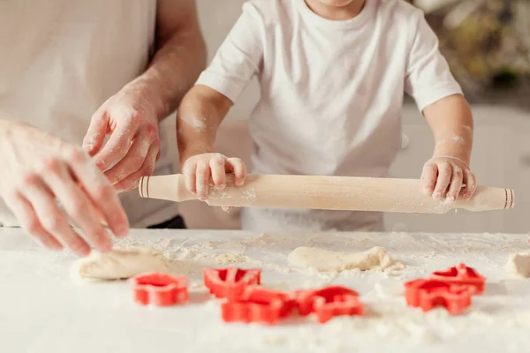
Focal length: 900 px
the flattened dough located at (339, 259) overall length ... 11.7 cm
real length of the ball of dough located at (120, 264) ... 10.1 cm
depth reading for the wooden rolling pin located at (326, 195) ... 99.6 cm
the red cookie cutter located at (258, 306) tip-to-tip length ... 7.1 cm
real length of the wooden rolling pin located at (326, 195) ... 41.4 cm
